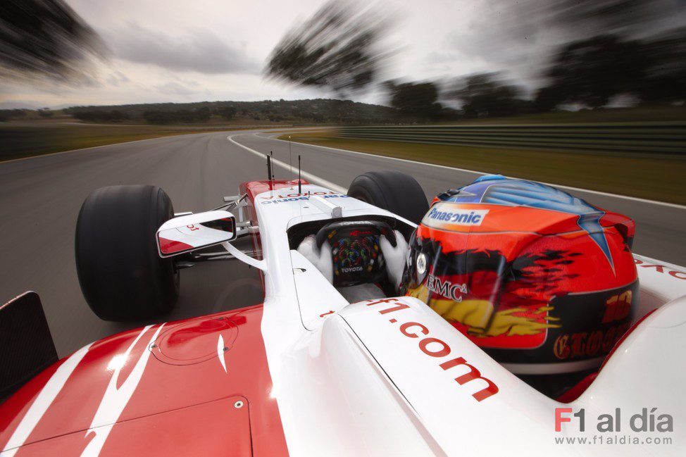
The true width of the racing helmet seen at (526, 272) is 222 mm.
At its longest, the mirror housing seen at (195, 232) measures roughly 173 mm.
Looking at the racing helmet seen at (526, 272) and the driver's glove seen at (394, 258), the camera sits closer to the racing helmet.
